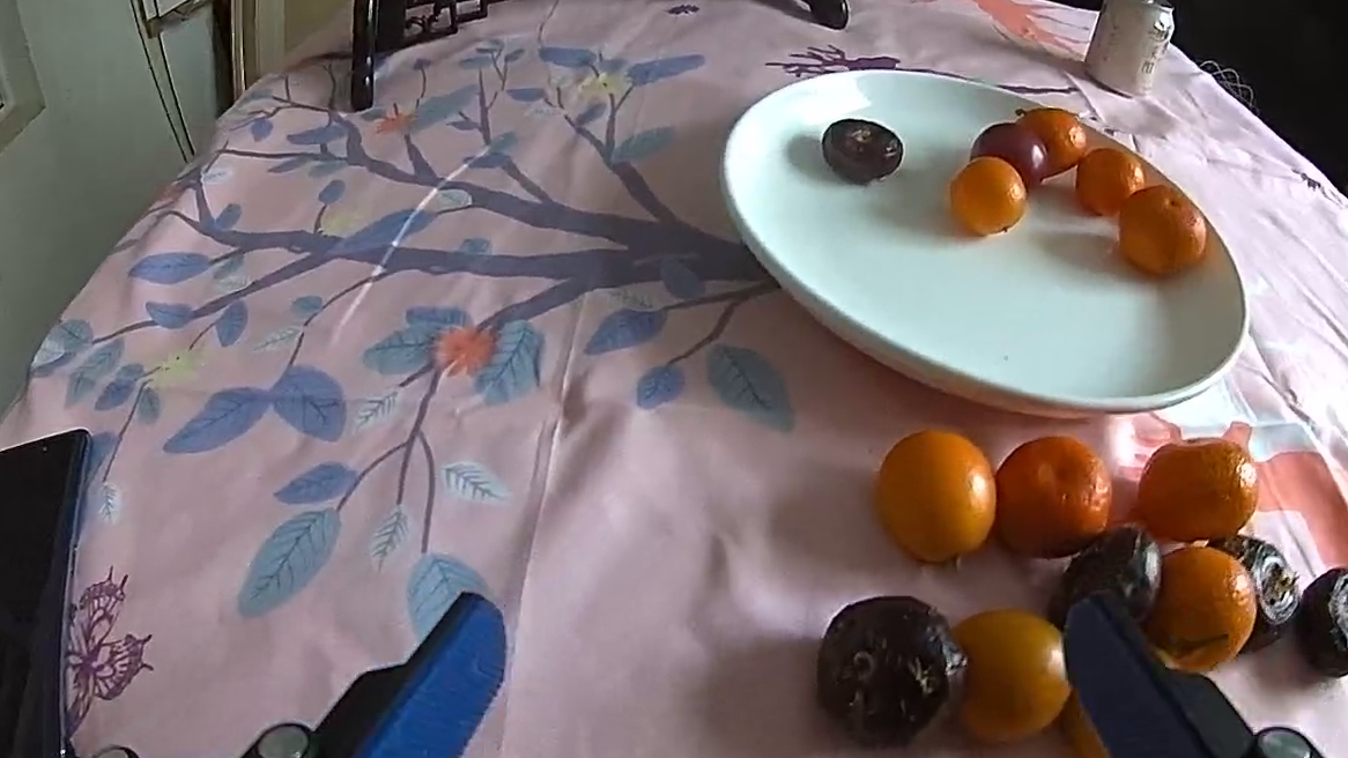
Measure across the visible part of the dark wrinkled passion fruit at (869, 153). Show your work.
True size: about 4.0 cm
Endpoints: (821, 145), (901, 159)
Apparent size = sqrt((901 - 821)^2 + (159 - 145)^2) = 81 px
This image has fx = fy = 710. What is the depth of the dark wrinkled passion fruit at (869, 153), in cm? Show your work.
Distance from the camera = focal length * true size / apparent size = 710 * 4.0 / 81 = 35.1 cm
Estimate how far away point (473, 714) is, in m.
0.096
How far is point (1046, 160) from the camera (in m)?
0.334
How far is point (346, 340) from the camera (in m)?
0.251
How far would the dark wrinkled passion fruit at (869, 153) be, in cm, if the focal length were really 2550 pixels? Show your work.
Distance from the camera = focal length * true size / apparent size = 2550 * 4.0 / 81 = 125.9 cm
